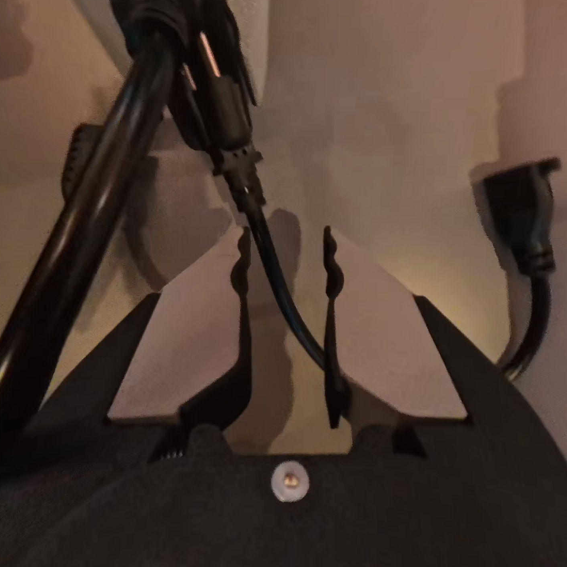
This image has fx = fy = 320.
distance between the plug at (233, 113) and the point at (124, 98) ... 4.9 cm
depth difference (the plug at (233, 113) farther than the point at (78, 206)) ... 5.2 cm
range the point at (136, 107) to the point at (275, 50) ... 15.0 cm
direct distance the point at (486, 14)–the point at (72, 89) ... 26.3 cm
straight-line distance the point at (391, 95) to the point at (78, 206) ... 19.1 cm
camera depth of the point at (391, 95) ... 19.0 cm
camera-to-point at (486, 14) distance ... 18.2 cm
